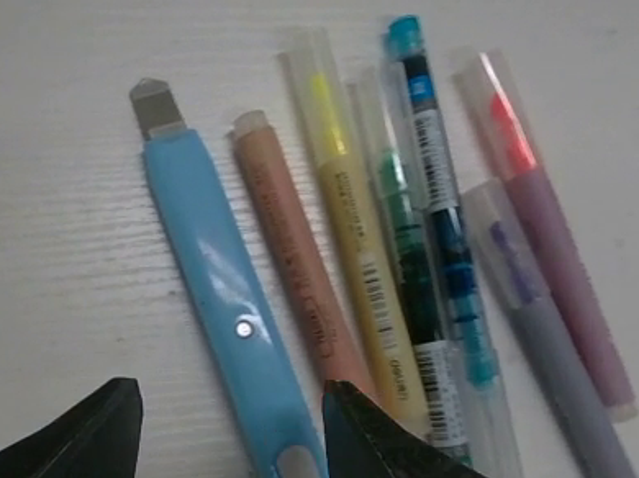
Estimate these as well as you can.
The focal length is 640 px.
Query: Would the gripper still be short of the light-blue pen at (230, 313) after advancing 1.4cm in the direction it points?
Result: Yes.
